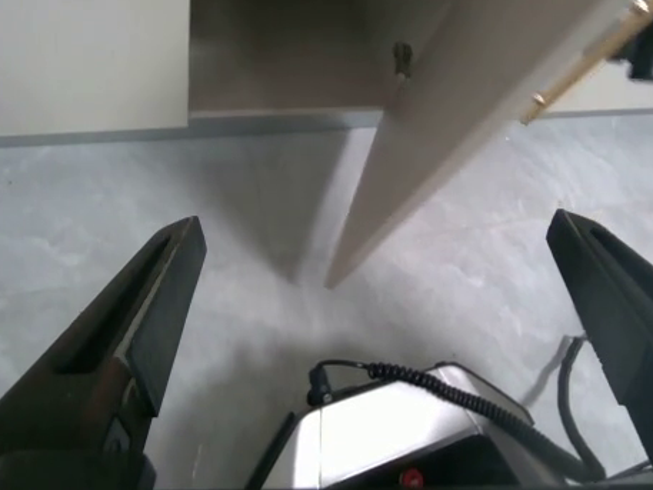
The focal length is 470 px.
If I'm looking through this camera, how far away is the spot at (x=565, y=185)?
That's 45.8 inches.
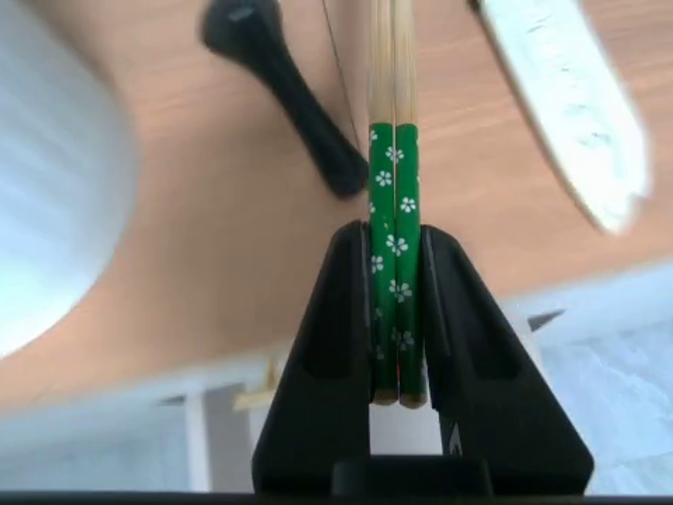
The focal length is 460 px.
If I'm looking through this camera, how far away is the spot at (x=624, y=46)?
That's 10.0 inches.
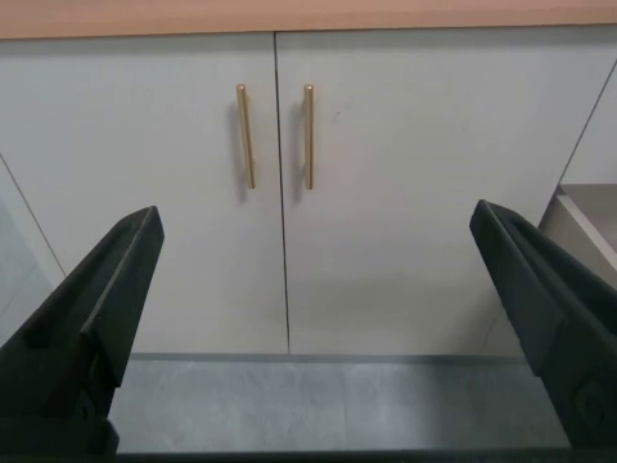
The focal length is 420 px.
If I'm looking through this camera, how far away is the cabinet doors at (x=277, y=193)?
That's 24.1 inches.
